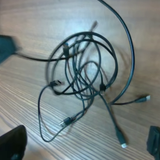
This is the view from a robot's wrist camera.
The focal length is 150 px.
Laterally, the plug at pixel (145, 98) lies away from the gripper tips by 10.3cm right.
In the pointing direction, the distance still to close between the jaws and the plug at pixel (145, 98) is 16.6cm.
